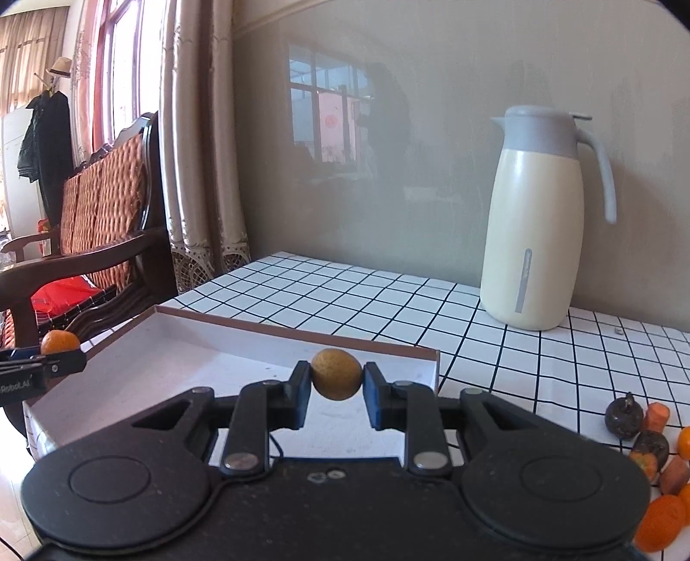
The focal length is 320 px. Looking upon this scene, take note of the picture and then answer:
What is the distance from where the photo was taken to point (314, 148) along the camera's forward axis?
0.589 meters

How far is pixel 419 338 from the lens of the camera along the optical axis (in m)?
0.369

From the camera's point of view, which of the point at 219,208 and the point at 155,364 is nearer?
the point at 155,364

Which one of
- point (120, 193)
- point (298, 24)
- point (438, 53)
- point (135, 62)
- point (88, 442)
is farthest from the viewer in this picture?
point (135, 62)

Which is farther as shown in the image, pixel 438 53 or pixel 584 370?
pixel 438 53

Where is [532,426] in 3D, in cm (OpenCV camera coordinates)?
(4.9, 3.3, 6.4)

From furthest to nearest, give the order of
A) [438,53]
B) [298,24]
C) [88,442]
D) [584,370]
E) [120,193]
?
[120,193] → [298,24] → [438,53] → [584,370] → [88,442]

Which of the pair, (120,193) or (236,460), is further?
(120,193)

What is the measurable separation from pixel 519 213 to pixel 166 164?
69.3 cm

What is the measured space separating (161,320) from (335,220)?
15.08 inches

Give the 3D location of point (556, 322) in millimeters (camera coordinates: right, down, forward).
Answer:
(287, 38, 350)

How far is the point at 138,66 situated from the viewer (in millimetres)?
1015

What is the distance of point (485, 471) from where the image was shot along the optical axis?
5.0 centimetres

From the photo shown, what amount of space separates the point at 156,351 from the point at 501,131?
1.870 feet

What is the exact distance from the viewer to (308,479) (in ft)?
0.173

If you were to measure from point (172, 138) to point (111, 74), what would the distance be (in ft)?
5.157

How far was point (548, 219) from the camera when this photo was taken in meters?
0.302

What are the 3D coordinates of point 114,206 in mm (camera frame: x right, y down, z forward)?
(-713, -279, 823)

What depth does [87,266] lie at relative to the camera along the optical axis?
567mm

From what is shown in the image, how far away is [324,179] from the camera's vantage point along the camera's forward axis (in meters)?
0.604

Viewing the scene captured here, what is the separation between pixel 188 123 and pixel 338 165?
0.345m

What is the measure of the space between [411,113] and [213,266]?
530 mm

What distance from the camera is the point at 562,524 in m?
0.032
